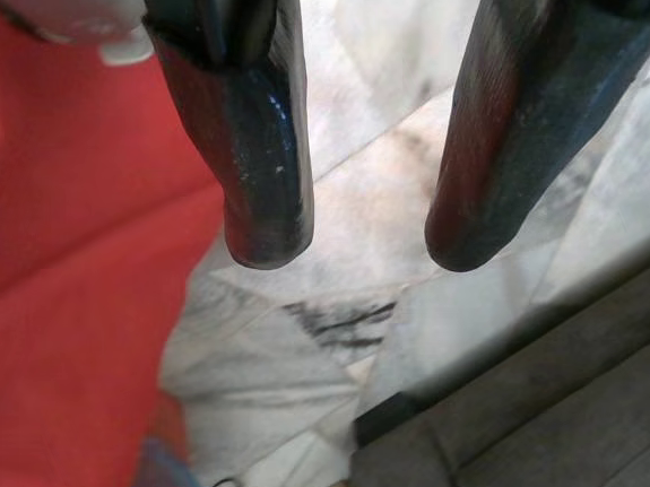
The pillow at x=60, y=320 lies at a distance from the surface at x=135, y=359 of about 6.1cm.
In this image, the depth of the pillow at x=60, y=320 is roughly 26.7cm.
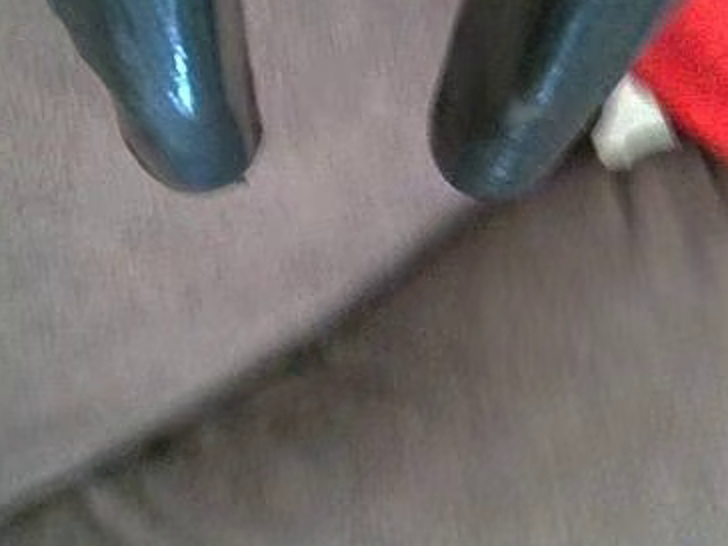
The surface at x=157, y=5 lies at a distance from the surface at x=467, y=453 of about 19.5cm.
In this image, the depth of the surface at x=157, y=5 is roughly 5.9cm.
